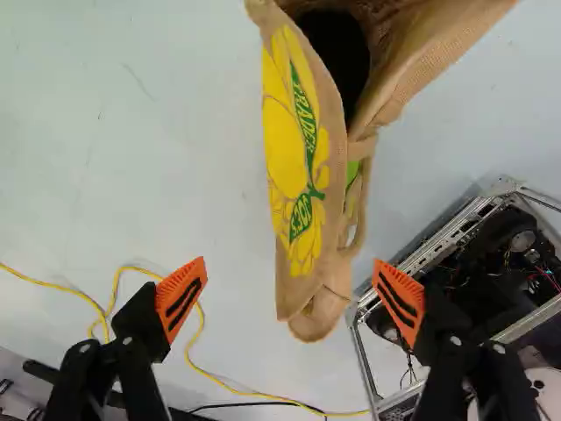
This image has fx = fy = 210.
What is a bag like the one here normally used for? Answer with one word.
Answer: Carrying
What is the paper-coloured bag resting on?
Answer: The bag is resting on a pale, flat surface.
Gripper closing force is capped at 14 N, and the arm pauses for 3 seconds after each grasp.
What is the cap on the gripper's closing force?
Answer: The gripper's closing force is capped at 14 N.
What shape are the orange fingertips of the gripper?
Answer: Tapered wedges
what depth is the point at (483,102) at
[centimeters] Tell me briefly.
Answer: The range from the camera to the point at (483,102) is 45.2 cm.
